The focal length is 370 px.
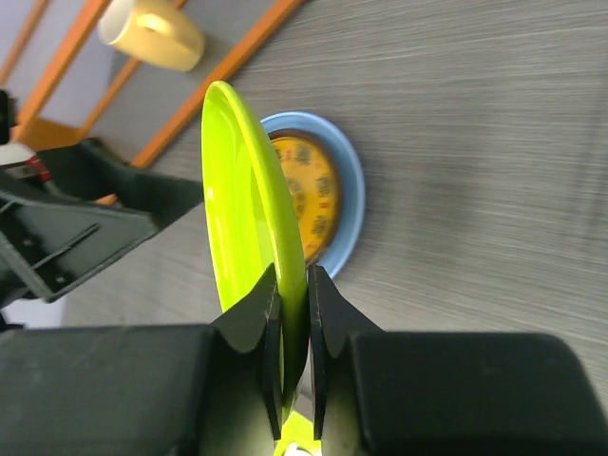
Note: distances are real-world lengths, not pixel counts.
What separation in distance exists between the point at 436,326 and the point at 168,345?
302 millimetres

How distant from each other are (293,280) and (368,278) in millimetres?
247

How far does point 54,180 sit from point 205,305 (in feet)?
0.777

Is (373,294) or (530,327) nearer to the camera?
(530,327)

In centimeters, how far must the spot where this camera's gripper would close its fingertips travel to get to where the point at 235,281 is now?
7.9

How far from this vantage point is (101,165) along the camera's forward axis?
30.3 centimetres

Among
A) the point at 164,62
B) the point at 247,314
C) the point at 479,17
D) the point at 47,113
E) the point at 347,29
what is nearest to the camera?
the point at 247,314

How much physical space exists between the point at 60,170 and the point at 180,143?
9.75 inches

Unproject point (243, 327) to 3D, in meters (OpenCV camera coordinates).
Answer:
(-0.014, 0.022, 0.083)

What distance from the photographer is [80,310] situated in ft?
2.123

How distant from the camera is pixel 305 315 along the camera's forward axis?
0.340 ft

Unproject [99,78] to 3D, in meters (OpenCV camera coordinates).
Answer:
(-0.372, -0.269, 0.665)

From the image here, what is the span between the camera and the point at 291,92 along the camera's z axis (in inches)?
16.28

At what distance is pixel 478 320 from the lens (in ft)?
0.936

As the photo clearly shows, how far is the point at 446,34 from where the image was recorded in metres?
0.320

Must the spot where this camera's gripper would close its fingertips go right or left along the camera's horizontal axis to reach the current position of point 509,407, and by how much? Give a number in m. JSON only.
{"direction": "right", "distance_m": 0.020}

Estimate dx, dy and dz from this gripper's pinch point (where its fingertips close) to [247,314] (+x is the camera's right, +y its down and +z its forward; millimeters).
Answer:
(-11, 3, -58)

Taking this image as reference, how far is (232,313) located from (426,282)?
0.250m

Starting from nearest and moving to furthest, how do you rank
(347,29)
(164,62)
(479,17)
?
(479,17) → (347,29) → (164,62)

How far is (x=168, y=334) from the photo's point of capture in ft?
0.113

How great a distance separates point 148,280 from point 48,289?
1.052 feet

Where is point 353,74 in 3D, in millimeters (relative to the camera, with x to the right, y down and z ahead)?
(48, -152, 370)

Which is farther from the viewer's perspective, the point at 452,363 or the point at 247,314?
the point at 247,314

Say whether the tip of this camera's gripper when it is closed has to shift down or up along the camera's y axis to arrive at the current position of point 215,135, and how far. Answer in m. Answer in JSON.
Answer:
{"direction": "up", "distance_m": 0.065}

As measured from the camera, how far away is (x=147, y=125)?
1.849 ft

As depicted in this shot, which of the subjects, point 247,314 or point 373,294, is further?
point 373,294

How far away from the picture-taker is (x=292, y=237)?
0.349 ft
